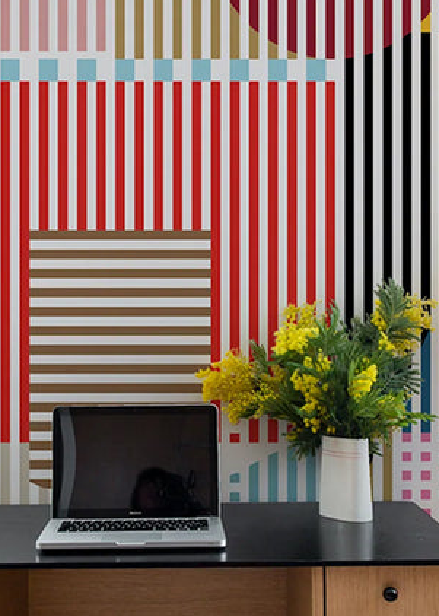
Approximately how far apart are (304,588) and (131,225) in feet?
3.22

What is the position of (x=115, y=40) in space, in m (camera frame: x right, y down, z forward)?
(-0.25, -0.63, 2.48)

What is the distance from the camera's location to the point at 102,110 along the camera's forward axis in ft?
8.11

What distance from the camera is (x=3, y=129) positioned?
2.45m

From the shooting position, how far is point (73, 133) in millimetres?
2468

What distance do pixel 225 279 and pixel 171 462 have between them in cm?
53

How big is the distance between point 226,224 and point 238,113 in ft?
0.86

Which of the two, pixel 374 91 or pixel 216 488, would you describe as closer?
pixel 216 488

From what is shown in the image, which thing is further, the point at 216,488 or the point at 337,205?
the point at 337,205

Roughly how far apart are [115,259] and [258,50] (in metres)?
0.60

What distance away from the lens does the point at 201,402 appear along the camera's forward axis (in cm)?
246

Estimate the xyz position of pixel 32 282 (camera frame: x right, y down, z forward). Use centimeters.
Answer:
(-44, -6, 244)

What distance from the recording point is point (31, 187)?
96.6 inches

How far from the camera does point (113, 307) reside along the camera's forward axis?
2443mm

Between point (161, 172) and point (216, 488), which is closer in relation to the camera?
point (216, 488)

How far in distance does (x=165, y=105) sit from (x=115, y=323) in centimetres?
53

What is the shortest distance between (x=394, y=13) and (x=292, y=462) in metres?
1.08

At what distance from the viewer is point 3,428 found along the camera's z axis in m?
2.41

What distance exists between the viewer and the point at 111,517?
6.83 ft

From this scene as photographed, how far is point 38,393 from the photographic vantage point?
2.42 metres

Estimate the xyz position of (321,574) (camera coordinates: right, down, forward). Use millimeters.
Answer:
(180, 469, 1792)
